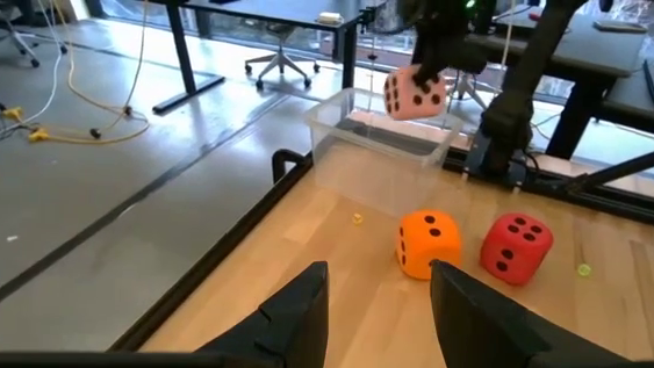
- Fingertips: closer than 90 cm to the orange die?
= Yes.
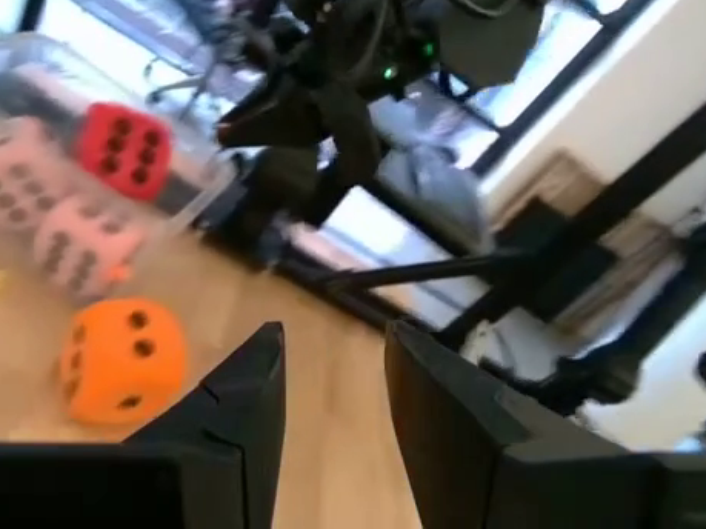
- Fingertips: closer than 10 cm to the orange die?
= No.
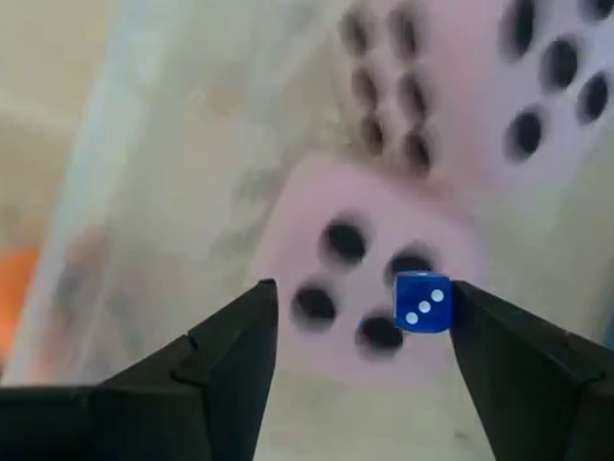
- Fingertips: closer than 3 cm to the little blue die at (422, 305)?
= Yes.
